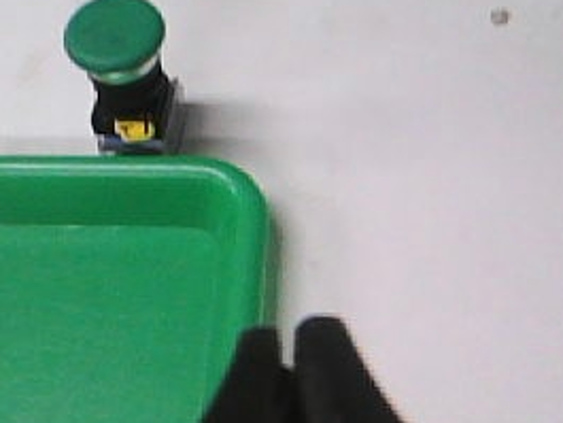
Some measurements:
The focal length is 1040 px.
Given 89 centimeters, is the spot at [73, 175] nearer the camera than that?
Options: No | Yes
Answer:
Yes
Given 70 centimeters, is the spot at [466, 220] nearer the camera than that?
Options: No | Yes
Answer:
Yes
Given 80 centimeters, is the spot at [147, 20] nearer the camera than that?
Options: No | Yes
Answer:
Yes
Given 65 centimeters, is the spot at [145, 132] nearer the camera than that?
Options: No | Yes
Answer:
Yes
Given 30 centimeters, is the spot at [192, 62] nearer the camera than that?
Options: Yes | No
Answer:
No
Given 100 centimeters, is the spot at [491, 343] nearer the camera than that?
Options: Yes | No
Answer:
Yes
Along the viewing direction, how far away is the spot at [525, 162]?
Options: 97.5 centimeters | 65.5 centimeters | 44.0 centimeters | 29.6 centimeters
Answer:
44.0 centimeters
